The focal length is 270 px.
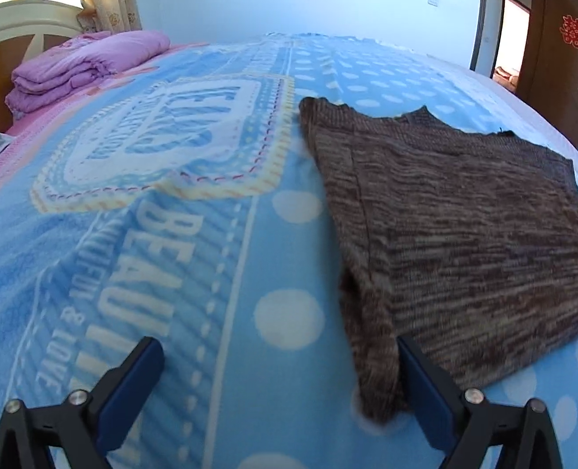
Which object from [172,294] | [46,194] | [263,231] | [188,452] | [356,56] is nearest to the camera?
[188,452]

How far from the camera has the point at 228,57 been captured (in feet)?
1.662

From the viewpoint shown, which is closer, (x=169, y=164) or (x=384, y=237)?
(x=384, y=237)

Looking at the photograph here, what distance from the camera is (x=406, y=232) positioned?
144 mm

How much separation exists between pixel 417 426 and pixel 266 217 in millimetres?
132

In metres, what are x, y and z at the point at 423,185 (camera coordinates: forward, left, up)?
(0.177, -0.097, 0.037)

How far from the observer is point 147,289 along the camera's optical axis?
0.120 m

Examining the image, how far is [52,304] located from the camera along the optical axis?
107 mm

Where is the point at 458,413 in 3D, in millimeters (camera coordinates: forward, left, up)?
(54, -50, -49)

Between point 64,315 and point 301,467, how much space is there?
0.138m

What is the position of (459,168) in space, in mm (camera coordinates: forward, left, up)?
(202, -151, 61)

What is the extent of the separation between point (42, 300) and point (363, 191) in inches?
8.09

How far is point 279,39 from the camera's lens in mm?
779

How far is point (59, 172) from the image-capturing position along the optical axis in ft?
0.685

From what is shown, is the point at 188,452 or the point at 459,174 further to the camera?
the point at 459,174

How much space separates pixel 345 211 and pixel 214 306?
8.5cm

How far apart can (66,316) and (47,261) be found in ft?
0.178

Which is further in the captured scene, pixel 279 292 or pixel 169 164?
pixel 169 164

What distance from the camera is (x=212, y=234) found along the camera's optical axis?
0.146 metres

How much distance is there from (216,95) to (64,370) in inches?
12.98

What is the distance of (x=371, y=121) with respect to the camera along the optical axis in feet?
0.764

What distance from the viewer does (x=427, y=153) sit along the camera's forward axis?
21.2 cm

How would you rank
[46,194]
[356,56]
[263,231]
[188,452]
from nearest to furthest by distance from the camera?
1. [188,452]
2. [263,231]
3. [46,194]
4. [356,56]
